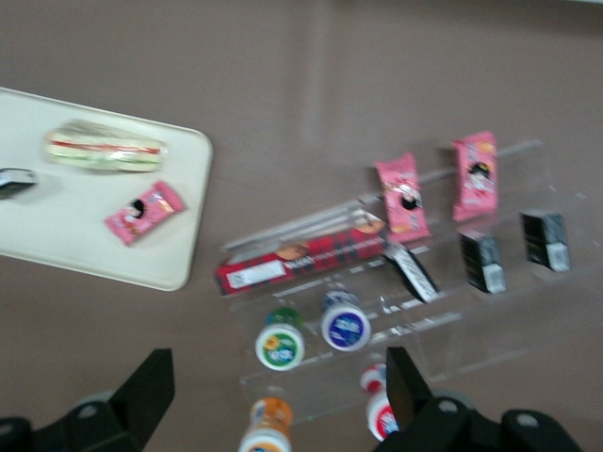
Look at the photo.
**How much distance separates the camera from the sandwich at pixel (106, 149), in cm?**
57.2 centimetres

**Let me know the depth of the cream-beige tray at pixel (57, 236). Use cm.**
60.0 centimetres

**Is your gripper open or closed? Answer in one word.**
Open

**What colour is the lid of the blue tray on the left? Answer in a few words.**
The tray is white, with no lid.

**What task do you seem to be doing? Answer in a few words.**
Sorting snack items onto a tray

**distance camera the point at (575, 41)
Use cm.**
55.8 centimetres

